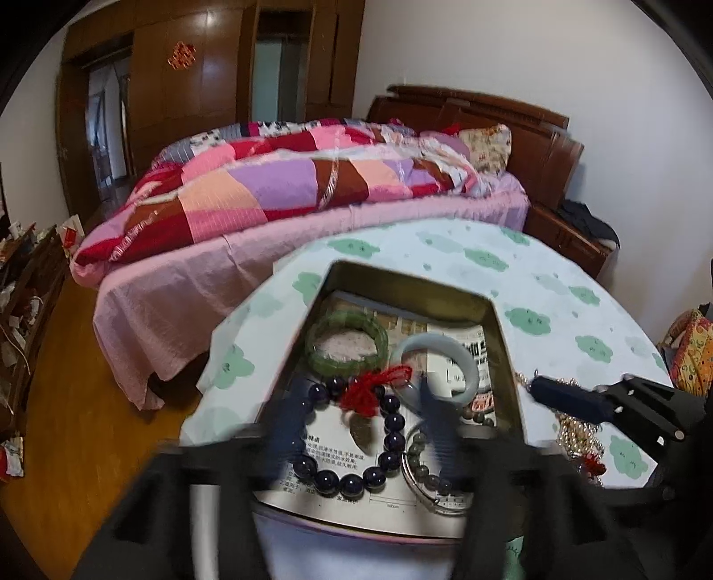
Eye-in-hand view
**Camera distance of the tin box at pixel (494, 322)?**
21.3 centimeters.

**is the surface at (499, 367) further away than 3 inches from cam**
Yes.

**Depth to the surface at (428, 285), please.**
23.7 centimeters.

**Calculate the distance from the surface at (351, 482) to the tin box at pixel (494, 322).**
16.7 centimeters.

